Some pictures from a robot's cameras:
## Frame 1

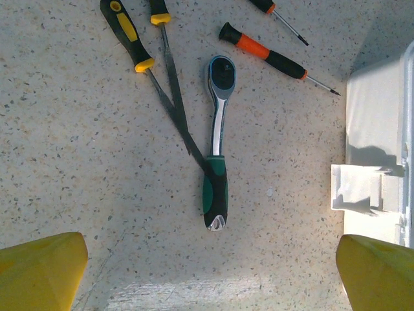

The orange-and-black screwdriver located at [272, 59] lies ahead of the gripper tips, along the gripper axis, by 0.188 m.
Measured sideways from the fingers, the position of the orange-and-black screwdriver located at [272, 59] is 0.057 m to the right.
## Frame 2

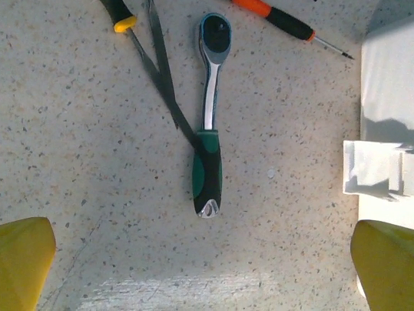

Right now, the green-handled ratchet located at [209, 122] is 0.141 m from the gripper tips.
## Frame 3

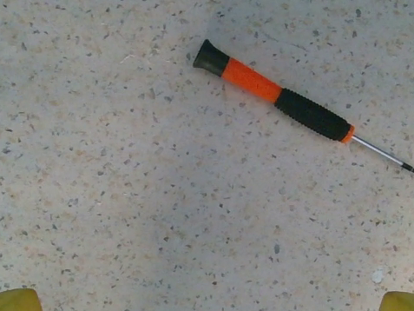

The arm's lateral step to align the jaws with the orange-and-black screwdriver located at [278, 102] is 0.036 m to the right.
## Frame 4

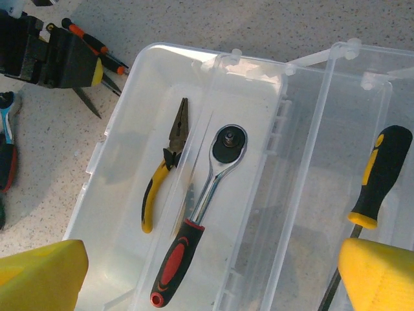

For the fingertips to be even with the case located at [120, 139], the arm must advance 0.176 m.
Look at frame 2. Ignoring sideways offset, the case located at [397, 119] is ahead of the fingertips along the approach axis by 0.151 m.
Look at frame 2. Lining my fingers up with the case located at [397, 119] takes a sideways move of 0.157 m to the right.
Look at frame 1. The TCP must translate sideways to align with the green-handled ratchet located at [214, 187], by 0.004 m to the right.
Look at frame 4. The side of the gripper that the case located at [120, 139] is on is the left.
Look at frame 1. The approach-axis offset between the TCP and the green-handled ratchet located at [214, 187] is 0.111 m.
